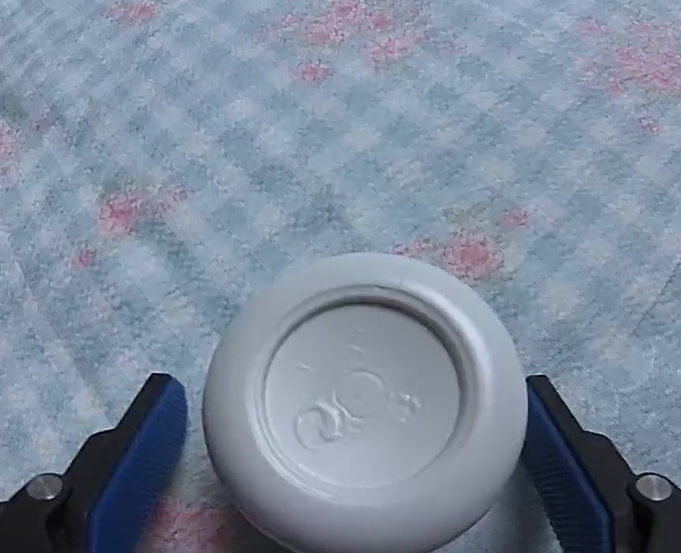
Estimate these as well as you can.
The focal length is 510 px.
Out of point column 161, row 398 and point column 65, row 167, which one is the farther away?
Of the pair point column 161, row 398 and point column 65, row 167, the one farther out is point column 65, row 167.
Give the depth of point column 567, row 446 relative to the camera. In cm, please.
Point column 567, row 446 is at a depth of 8.5 cm.
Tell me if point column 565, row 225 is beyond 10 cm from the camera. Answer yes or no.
yes
